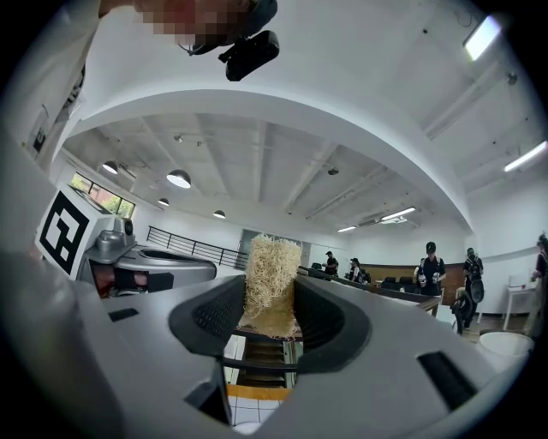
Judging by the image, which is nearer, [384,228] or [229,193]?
[384,228]

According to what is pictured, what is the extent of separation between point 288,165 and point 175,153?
3.759 metres

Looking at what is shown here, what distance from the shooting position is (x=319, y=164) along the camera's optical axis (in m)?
2.842

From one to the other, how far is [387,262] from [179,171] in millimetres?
6849

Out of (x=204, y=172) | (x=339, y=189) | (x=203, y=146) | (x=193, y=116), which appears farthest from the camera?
(x=204, y=172)

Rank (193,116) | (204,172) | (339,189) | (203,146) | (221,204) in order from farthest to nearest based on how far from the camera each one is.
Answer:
(221,204)
(204,172)
(339,189)
(203,146)
(193,116)

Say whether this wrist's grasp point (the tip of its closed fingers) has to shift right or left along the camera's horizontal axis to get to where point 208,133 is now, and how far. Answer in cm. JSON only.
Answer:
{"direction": "left", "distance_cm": 155.8}

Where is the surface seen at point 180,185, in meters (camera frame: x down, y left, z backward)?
(-0.668, 1.968, -2.437)

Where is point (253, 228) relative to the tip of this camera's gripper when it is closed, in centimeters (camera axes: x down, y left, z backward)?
(53.1, 90.0, -620.6)

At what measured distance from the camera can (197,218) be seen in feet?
20.872

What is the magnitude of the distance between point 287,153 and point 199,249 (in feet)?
19.884

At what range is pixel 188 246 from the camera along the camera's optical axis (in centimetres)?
603.9

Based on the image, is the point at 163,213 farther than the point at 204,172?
Yes

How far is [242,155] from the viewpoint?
3409 millimetres

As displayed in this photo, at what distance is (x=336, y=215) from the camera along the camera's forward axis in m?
5.499

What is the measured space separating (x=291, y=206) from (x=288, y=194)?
932 millimetres

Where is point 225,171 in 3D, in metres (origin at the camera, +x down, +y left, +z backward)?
(-1.612, 1.623, -4.333)

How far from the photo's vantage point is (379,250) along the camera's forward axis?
4.236 meters

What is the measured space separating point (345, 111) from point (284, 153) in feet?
7.963

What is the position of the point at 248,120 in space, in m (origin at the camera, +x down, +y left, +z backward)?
(-1.952, 0.462, -2.276)

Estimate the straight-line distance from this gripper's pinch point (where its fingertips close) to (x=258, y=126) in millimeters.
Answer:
3005

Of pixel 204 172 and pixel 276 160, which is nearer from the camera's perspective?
pixel 276 160

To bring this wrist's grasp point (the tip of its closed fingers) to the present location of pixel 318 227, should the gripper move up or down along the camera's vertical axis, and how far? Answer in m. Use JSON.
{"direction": "down", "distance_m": 0.507}

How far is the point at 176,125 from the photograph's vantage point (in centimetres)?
244.7

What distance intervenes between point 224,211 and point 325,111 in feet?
20.704

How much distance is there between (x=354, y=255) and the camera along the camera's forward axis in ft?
18.011

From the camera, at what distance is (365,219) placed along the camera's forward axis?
15.469 feet
